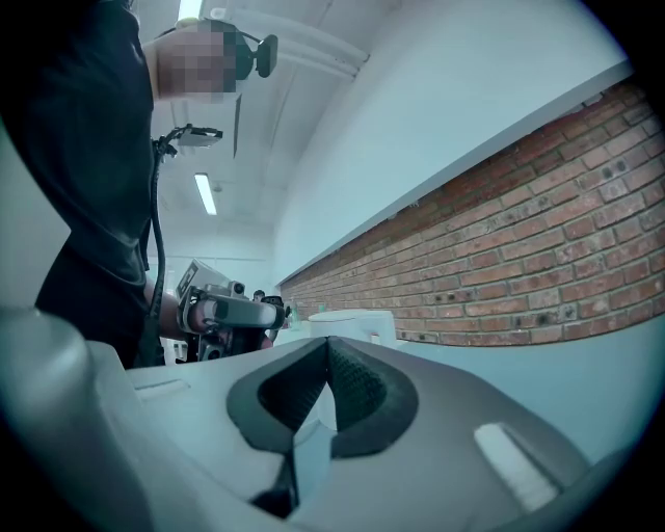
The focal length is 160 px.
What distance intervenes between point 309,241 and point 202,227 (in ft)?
10.275

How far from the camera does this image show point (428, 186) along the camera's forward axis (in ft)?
1.831

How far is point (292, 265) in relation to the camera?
214.6 cm

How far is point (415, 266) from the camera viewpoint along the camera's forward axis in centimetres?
72.0

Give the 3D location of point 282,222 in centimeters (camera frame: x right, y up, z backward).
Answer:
(-93.6, 74.5, -287.7)

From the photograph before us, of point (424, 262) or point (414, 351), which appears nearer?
point (414, 351)

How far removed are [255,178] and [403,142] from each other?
252.4 centimetres

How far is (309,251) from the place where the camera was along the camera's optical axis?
1605 millimetres

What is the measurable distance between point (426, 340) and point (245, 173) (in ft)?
9.869

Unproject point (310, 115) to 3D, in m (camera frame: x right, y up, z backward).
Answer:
(-0.248, 1.728, -1.454)

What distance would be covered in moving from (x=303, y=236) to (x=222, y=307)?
165.7 centimetres

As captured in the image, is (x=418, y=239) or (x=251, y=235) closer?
(x=418, y=239)

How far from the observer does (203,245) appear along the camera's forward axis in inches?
117.27

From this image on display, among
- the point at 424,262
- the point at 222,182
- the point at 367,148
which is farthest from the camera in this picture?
the point at 222,182

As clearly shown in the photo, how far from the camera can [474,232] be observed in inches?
18.74

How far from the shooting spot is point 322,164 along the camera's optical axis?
4.537 feet

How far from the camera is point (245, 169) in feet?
6.952

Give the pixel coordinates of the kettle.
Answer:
(353, 325)
